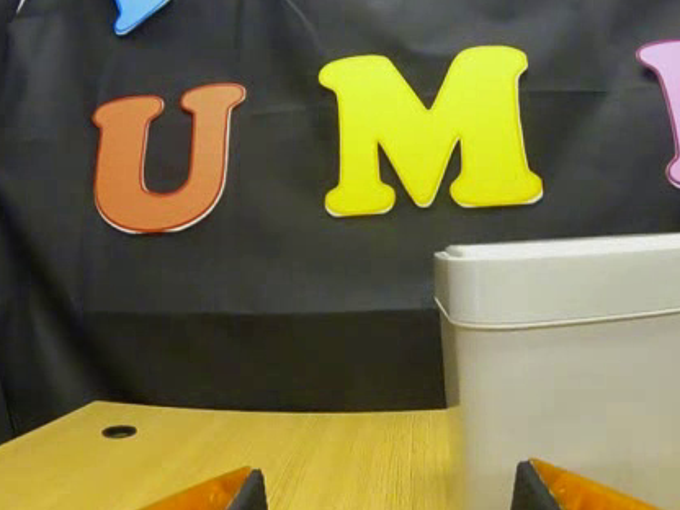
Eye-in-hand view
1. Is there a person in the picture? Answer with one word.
No
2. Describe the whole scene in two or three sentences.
A light wooden tabletop with a dark round fitting near its left side holds a whitish plastic container on the right. Behind it hangs a black cloth with an orange U, a yellow M, and parts of blue and pink shapes. The orange and dark tips of a gripper show at the bottom edge.
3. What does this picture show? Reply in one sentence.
A pale plastic container stands on a light wooden table in front of a black cloth decorated with colorful letters.
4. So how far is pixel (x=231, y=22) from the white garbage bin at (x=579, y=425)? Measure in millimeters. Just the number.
923
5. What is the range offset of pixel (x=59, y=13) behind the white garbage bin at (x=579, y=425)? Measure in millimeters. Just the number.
625
